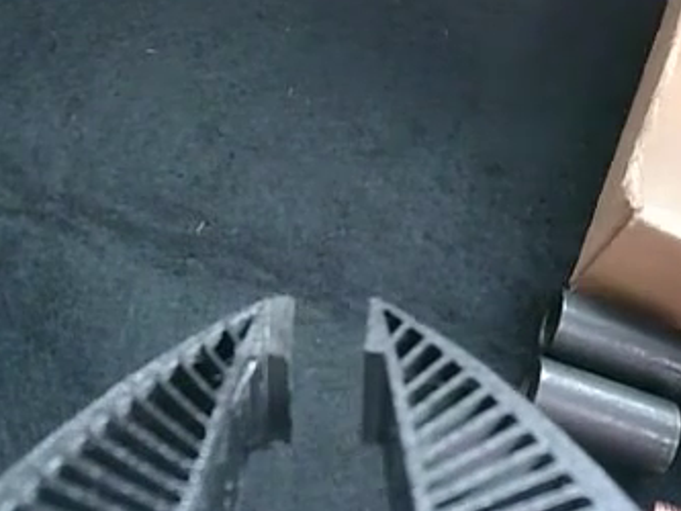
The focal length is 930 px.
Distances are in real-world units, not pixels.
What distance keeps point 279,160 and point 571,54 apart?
108 millimetres

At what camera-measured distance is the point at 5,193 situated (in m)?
0.215

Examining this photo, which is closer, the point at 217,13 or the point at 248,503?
the point at 248,503

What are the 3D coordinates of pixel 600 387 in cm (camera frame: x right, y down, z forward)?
(5.9, 3.0, 21.2)

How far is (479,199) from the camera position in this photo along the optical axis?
247 millimetres

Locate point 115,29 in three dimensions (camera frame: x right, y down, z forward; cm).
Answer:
(-6.0, -6.1, 24.8)

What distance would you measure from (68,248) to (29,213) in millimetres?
13

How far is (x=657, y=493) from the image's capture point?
0.215m

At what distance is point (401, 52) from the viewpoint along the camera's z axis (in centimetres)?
26.9

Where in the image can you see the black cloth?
(37, 11)

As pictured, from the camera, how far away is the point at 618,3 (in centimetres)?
30.6

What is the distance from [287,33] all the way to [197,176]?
5.8cm

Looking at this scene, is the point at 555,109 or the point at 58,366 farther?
the point at 555,109

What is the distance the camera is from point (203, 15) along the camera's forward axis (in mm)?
258

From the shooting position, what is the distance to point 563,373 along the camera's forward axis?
21.3cm

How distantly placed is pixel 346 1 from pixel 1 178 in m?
0.116

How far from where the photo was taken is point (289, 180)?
0.235 meters
